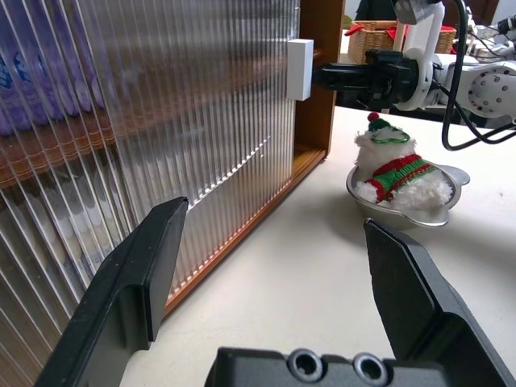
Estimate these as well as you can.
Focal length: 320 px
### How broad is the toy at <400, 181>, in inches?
Around 2.8 in.

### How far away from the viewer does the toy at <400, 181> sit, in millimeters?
Around 336 mm.

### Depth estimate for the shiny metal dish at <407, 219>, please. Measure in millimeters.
Around 323 mm.

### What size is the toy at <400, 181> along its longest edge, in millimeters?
Around 106 mm.

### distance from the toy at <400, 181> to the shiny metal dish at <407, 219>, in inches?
Around 1.6 in.

